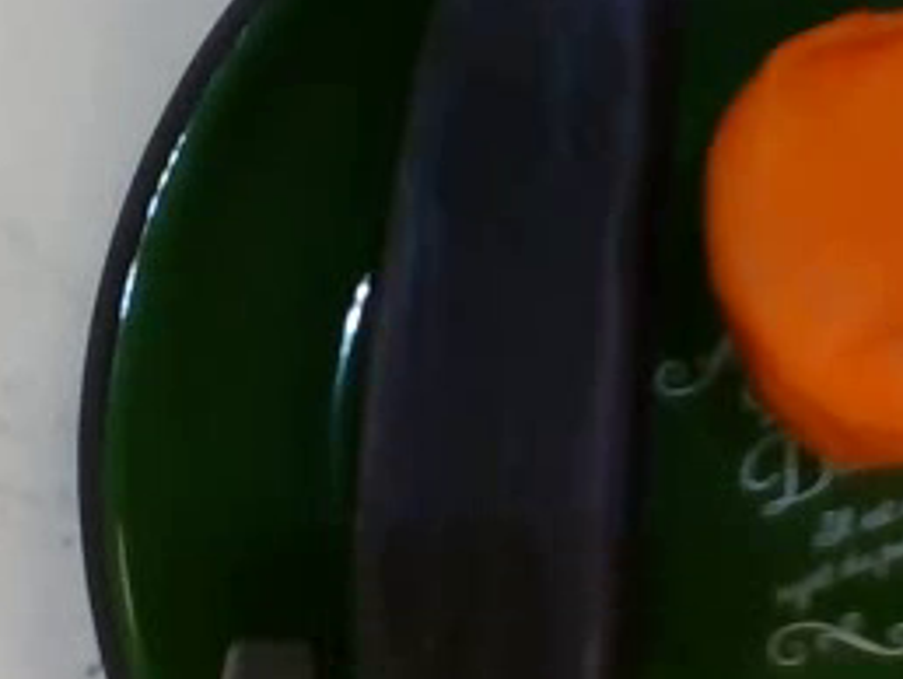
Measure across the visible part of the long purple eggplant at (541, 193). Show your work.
Actual size ≈ 3.5 cm
Edges: (399, 177), (653, 206)
Apparent size = √((653 - 399)² + (206 - 177)²) = 256 px
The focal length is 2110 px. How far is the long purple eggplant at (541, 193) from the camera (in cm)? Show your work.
Depth = focal length × actual size / apparent size = 2110 × 3.5 / 256 = 28.8 cm
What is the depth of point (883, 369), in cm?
27.0
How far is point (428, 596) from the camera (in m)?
0.287
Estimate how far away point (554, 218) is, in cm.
28.0
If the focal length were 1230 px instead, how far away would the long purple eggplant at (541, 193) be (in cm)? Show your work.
Depth = focal length × actual size / apparent size = 1230 × 3.5 / 256 = 16.8 cm
